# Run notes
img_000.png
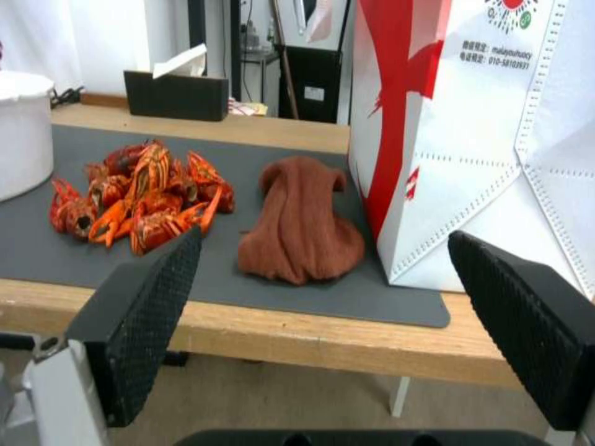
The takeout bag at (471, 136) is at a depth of 0.247 meters.
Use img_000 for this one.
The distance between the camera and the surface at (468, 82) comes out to 0.233 meters.
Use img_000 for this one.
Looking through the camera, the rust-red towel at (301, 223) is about 0.288 meters away.
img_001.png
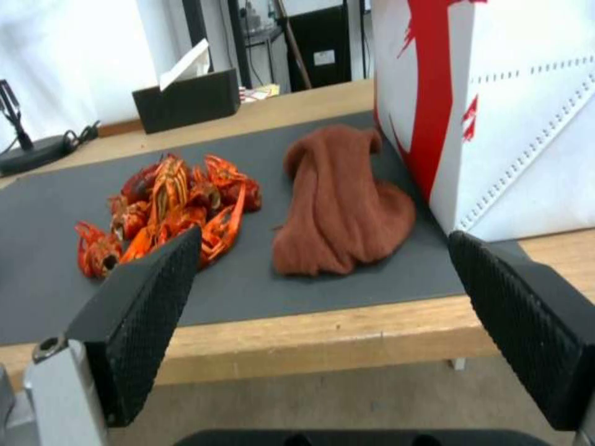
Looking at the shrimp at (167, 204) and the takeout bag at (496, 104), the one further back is the shrimp.
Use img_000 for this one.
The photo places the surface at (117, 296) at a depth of 0.077 meters.
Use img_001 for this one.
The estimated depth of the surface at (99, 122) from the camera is 0.811 meters.
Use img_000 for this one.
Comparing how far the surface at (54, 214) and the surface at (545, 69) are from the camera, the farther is the surface at (54, 214).
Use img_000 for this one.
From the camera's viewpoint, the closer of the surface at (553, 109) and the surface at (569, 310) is the surface at (569, 310).
